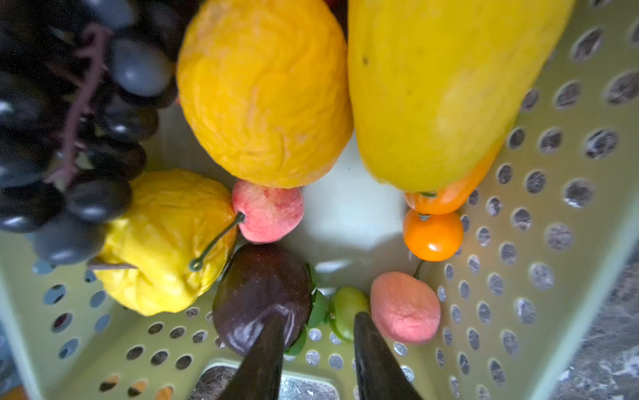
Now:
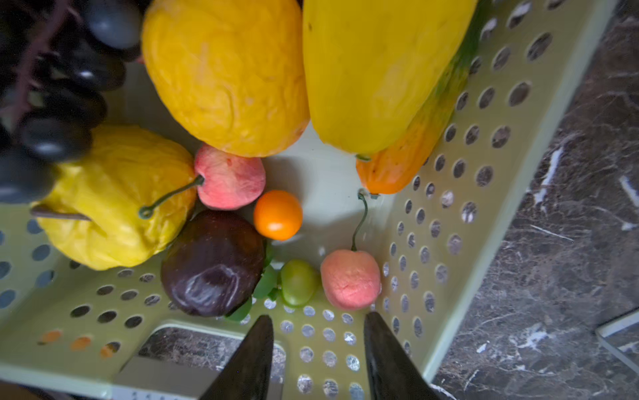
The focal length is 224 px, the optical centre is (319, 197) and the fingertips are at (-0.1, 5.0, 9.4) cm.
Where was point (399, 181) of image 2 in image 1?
[456, 200]
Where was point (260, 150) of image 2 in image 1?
[303, 181]
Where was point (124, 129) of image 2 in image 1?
[165, 174]
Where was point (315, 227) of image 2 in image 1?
[358, 249]
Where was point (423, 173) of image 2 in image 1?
[481, 185]
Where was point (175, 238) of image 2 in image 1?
[220, 280]
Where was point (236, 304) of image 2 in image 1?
[293, 340]
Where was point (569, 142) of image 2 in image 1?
out of view
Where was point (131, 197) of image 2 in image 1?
[174, 245]
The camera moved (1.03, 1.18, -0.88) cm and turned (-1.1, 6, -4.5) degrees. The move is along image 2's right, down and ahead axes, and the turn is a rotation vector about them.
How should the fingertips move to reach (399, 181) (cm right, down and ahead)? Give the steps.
Match in image 1: (456, 200)
Lens distortion: small
With the camera's turn undone = (456, 200) rotated by (1.1, -6, 4.5) degrees = (425, 205)
Shift in x = 425 − 399 = 26 px
Pixels from centre = 425 − 319 = 106 px
Depth = (focal length × move right − pixels from centre × move ahead) / shift = (224 × 1.03 − 106 × (-0.88)) / 26 = (230.72 − (-93.28)) / 26 = 324 / 26 = 12.5 cm
Right of the camera = (x − centre x) × depth / focal length = (399 − 319) × 12.5 / 224 = 4.5 cm
Down from the camera = (y − centre y) × depth / focal length = (181 − 197) × 12.5 / 224 = -0.9 cm
From the fingertips = (right, down, depth) − fingertips = (4.5, -0.9, 12.5) − (-0.1, 5.0, 9.4) = (4.6, -5.9, 3.1) cm
Between the fingers? no
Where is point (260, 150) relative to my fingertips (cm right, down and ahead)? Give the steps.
Match in image 1: (303, 181)
Lens distortion: small, but non-square pixels can throw off triangulation
Depth ≈ 9.9 cm
Right of the camera = (x − centre x) × depth / focal length = (260 − 319) × 9.9 / 224 = -2.6 cm
Down from the camera = (y − centre y) × depth / focal length = (150 − 197) × 9.9 / 224 = -2.1 cm
From the fingertips = (right, down, depth) − fingertips = (-2.6, -2.1, 9.9) − (-0.1, 5.0, 9.4) = (-2.5, -7.1, 0.5) cm
Between the fingers? no
